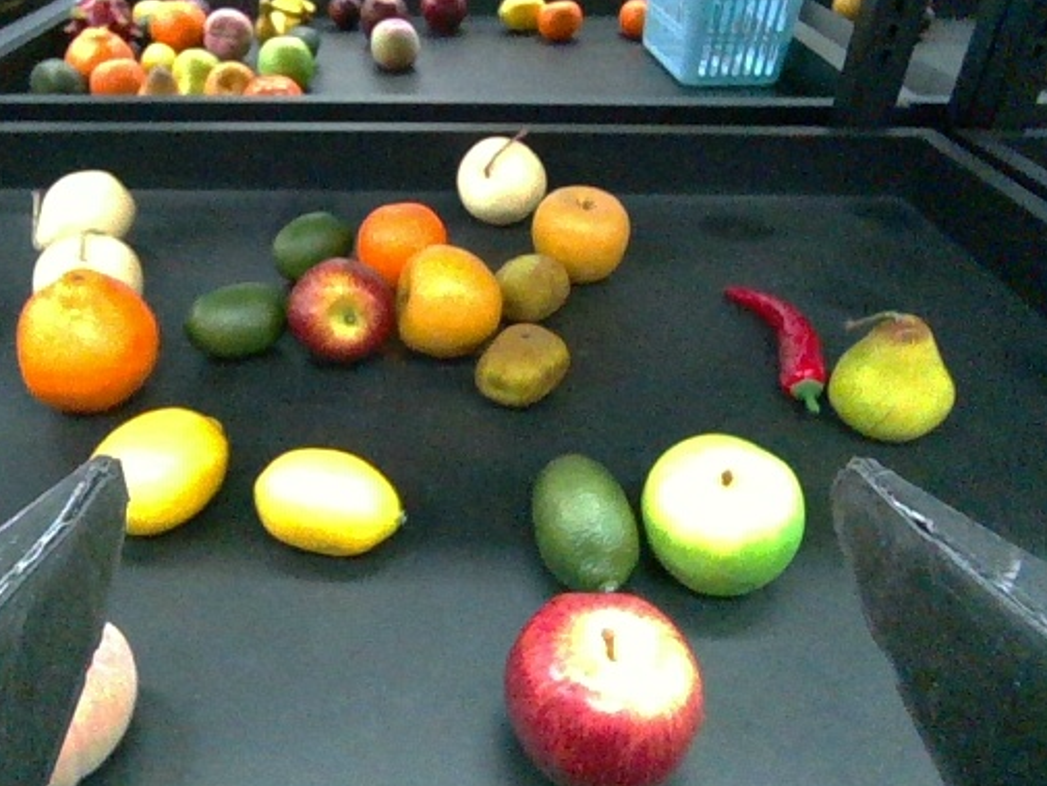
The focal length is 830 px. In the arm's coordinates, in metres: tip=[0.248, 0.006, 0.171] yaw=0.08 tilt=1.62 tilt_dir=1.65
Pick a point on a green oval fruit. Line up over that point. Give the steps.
Green oval fruit: at (583, 519)
Where the gripper would land: below the image
Offset right in the image ≈ 0.080 m
Offset up in the image ≈ 0.269 m
Image right, in the arm's axes = (cos(yaw), sin(yaw)) = (cos(0.08), sin(0.08)) = (0.997, 0.080)
Image up, in the arm's axes = (-sin(yaw), cos(yaw)) = (-0.080, 0.997)
Move = offset right × image right + offset up × image up = 0.080 × (0.997, 0.080) + 0.269 × (-0.080, 0.997) = (0.058, 0.275) m
Goal = tip + move = (0.248, 0.006) + (0.058, 0.275) = (0.306, 0.281) m
Length of the move = √(0.058² + 0.275²) = 0.281 m
Lined up to begin with (within 0.02 m)? 0.281 ≥ 0.02, so no
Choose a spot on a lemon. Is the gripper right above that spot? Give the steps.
Lemon: at (328, 500)
Where the gripper would land: below the image
Offset right in the image ≈ -0.061 m
Offset up in the image ≈ 0.289 m
Image right, in the arm's axes = (cos(yaw), sin(yaw)) = (cos(0.08), sin(0.08)) = (0.997, 0.080)
Image up, in the arm's axes = (-sin(yaw), cos(yaw)) = (-0.080, 0.997)
Move = offset right × image right + offset up × image up = -0.061 × (0.997, 0.080) + 0.289 × (-0.080, 0.997) = (-0.084, 0.283) m
Goal = tip + move = (0.248, 0.006) + (-0.084, 0.283) = (0.164, 0.289) m
Length of the move = √((-0.084)² + 0.283²) = 0.295 m
Lined up (within 0.02 m)? 0.295 ≥ 0.02, so no
